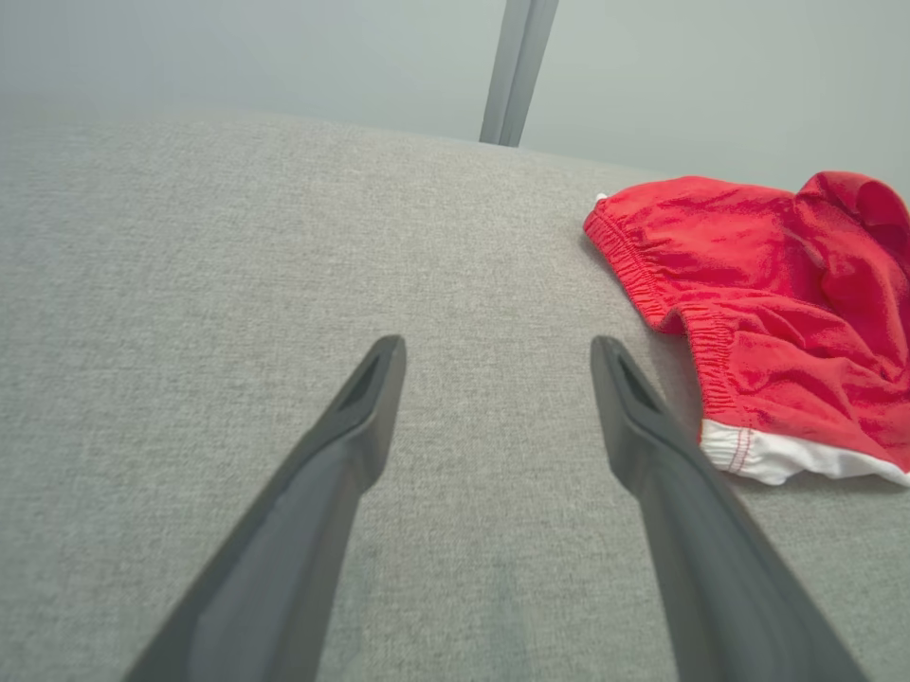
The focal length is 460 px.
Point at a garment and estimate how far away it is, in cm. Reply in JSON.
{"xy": [792, 278], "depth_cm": 27.2}
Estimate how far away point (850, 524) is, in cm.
19.9
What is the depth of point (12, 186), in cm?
23.3
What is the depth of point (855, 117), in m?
0.788
